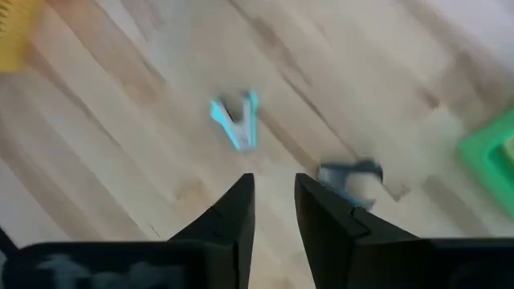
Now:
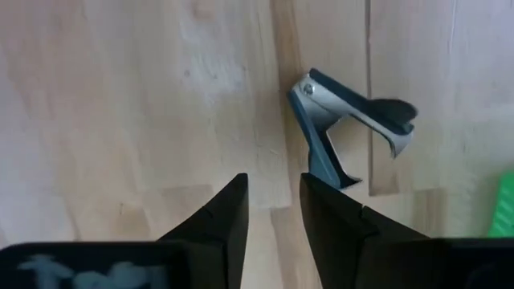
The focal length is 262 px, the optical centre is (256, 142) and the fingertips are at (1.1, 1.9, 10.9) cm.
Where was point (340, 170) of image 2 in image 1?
[364, 200]
